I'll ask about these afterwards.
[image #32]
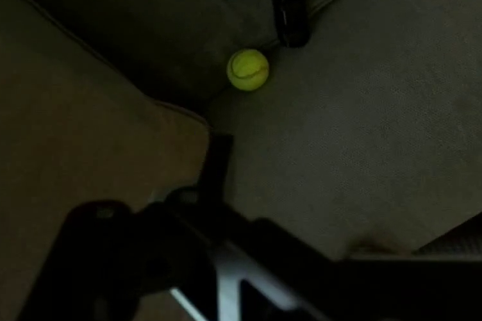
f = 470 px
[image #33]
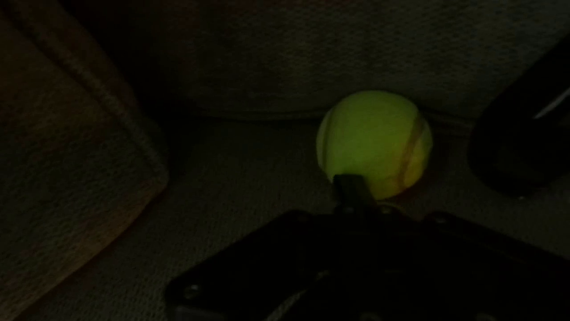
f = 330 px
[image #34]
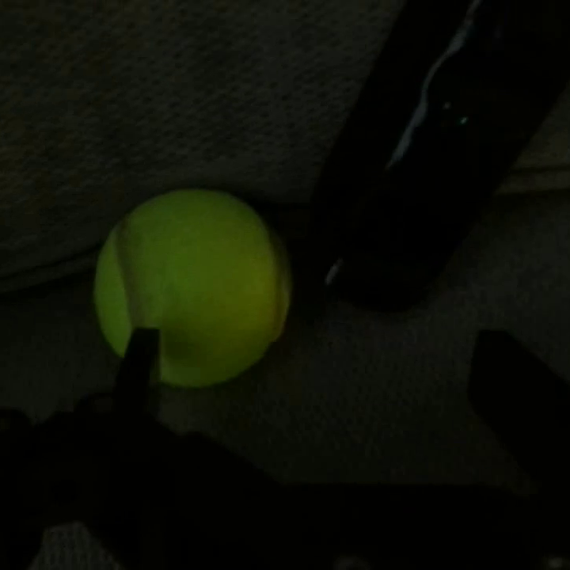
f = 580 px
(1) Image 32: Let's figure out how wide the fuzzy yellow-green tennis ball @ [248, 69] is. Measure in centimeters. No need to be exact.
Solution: 6
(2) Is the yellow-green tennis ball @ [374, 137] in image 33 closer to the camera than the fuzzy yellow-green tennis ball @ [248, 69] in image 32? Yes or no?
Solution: Yes
